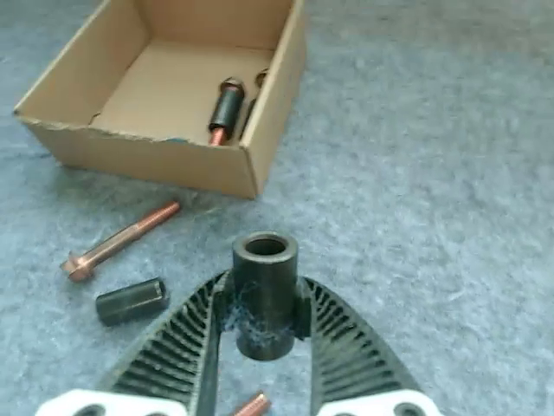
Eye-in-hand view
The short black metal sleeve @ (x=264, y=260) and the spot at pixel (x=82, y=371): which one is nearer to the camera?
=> The short black metal sleeve @ (x=264, y=260)
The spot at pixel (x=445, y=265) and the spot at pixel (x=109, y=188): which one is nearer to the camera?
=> The spot at pixel (x=445, y=265)
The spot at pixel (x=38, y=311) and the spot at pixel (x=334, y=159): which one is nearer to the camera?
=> The spot at pixel (x=38, y=311)
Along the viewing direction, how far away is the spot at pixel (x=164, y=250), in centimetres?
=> Roughly 23.5 cm
